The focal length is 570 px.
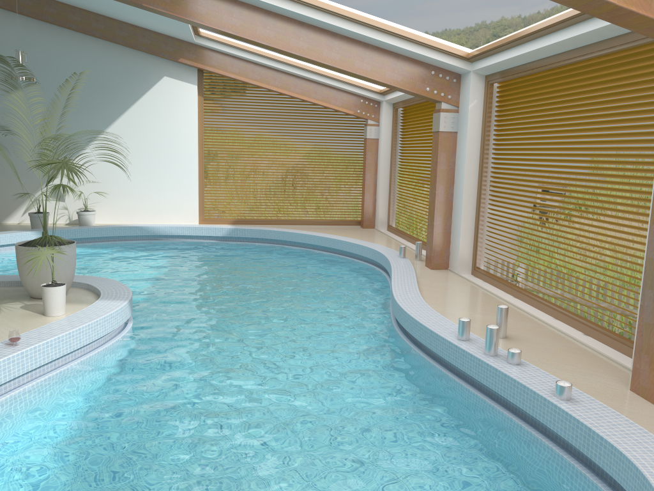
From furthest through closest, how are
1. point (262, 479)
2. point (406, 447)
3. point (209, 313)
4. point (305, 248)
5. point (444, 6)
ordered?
point (444, 6)
point (305, 248)
point (209, 313)
point (406, 447)
point (262, 479)

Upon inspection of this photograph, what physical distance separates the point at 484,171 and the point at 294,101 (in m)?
6.83

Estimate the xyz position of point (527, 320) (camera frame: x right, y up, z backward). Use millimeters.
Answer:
(2270, -851, -6421)

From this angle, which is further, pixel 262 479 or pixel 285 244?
pixel 285 244

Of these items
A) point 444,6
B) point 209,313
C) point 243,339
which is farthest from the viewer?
point 444,6

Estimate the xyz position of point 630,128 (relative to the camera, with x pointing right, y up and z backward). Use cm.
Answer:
(305, 117, -570)

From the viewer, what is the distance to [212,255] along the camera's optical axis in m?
11.3

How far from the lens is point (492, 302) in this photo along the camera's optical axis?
7171mm

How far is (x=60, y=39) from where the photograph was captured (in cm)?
1254

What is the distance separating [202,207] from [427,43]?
296 inches

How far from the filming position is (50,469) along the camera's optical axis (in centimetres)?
365

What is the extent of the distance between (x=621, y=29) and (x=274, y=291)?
5.49m

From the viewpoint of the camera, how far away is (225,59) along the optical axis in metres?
12.8

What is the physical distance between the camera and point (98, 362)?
5492 mm

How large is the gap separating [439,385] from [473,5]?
15.0m

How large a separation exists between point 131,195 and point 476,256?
839cm

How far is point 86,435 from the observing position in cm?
410

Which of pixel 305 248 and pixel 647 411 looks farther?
pixel 305 248

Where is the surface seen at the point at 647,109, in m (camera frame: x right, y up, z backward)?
(3.05, 1.29, -5.39)

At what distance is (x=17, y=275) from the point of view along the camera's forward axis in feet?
24.7

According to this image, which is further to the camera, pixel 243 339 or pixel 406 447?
pixel 243 339

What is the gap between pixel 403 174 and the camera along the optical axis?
1323 cm

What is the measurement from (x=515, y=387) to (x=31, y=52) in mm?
12527
